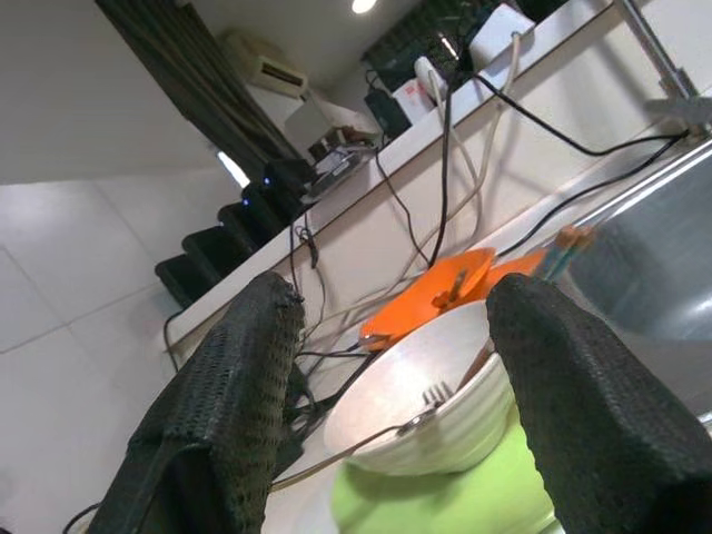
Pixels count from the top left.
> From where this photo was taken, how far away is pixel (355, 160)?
The depth is 625 mm.
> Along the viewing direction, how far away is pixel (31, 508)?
Its depth is about 571 mm.
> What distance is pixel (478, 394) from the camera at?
About 254 mm from the camera.
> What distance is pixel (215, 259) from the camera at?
Roughly 839 mm from the viewpoint.
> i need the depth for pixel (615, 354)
Roughly 69 mm from the viewpoint.
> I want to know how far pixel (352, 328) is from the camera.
763 mm, roughly.
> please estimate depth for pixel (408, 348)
387 mm or so.
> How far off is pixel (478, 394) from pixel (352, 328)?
It's about 516 mm.
